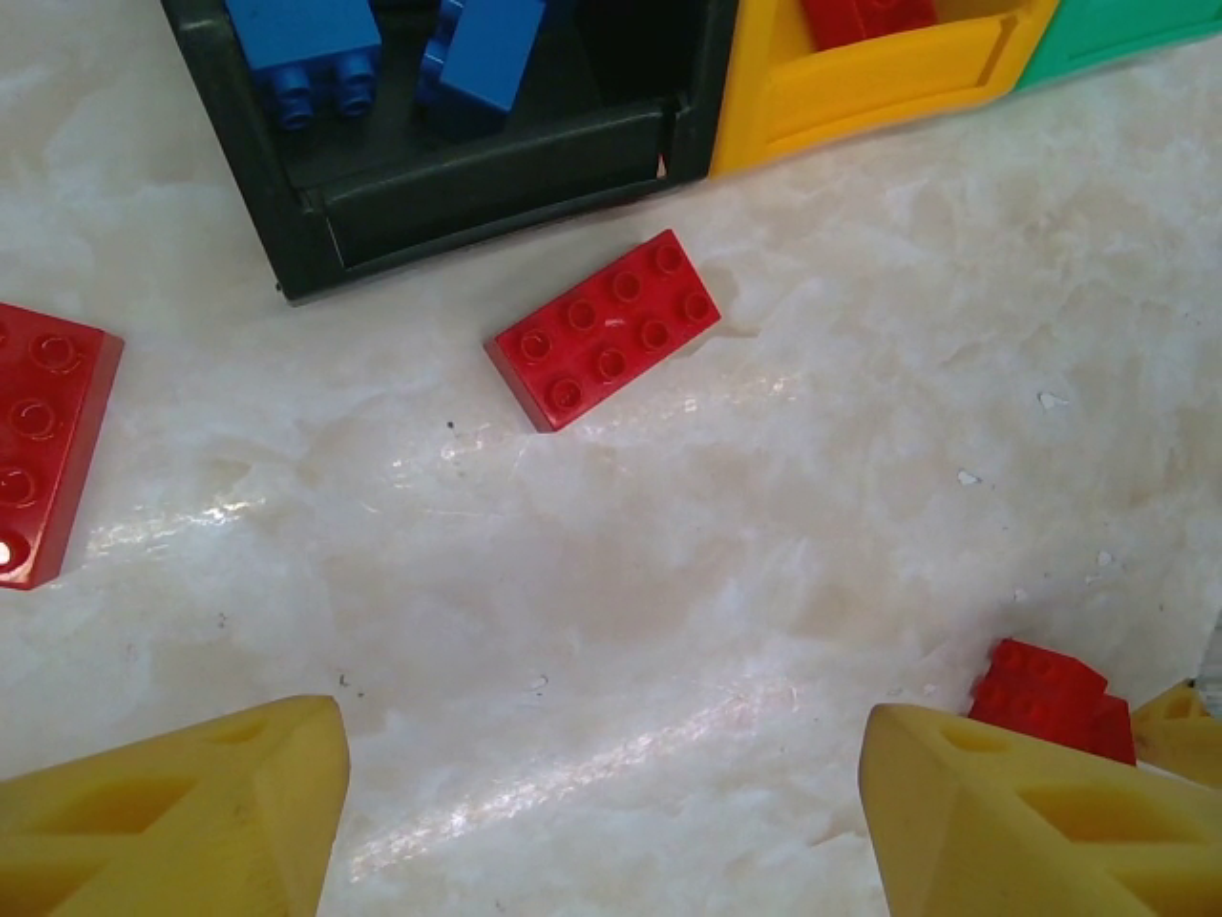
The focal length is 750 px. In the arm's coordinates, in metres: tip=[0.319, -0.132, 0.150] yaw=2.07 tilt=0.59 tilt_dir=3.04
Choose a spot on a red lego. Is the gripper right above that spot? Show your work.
Red lego: pixel (569, 354)
Going straight down, the gripper lands at: (438, 587)
Gap right in the picture ≈ 0.034 m
Gap up in the picture ≈ 0.068 m
Picture right, in the arm's axes = (cos(yaw), sin(yaw)) = (cos(2.07), sin(2.07)) = (-0.479, 0.878)
Picture up, in the arm's axes = (-sin(yaw), cos(yaw)) = (-0.878, -0.479)
Move = gap right × picture right + gap up × picture up = 0.034 × (-0.479, 0.878) + 0.068 × (-0.878, -0.479) = (-0.076, -0.003) m
New position = tip + move = (0.319, -0.132) + (-0.076, -0.003) = (0.243, -0.135) m
Distance to move = √((-0.076)² + (-0.003)²) = 0.076 m
Lined up (within 0.02 m)? 0.076 ≥ 0.02, so no
